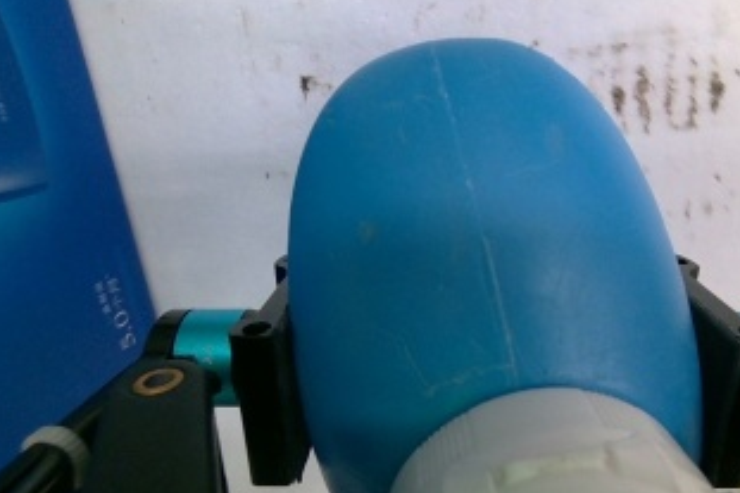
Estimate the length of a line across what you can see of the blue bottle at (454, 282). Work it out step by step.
Actual size ≈ 6.2 cm
Endpoints: (295, 329), (660, 222)
Size in the image = √((660 - 295)² + (329 - 222)²) = 380 px
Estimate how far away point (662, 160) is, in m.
0.240
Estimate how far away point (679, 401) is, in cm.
7.8
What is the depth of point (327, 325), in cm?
7.7
